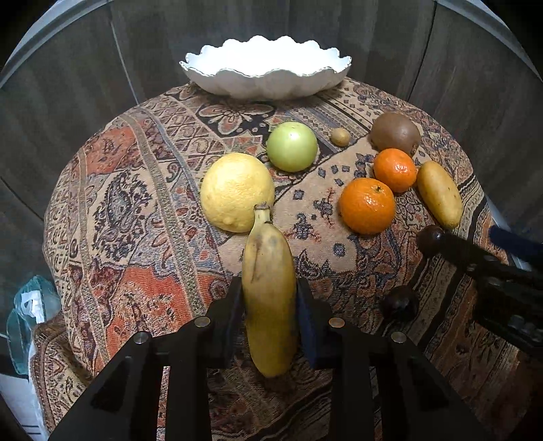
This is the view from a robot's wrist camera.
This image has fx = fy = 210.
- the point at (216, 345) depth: 6.7 centimetres.
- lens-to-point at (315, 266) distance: 15.0 centimetres.
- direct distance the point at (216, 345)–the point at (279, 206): 12.9 centimetres.
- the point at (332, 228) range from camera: 16.5 centimetres.
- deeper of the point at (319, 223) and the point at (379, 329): The point at (319, 223).
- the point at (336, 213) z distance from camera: 17.2 centimetres.
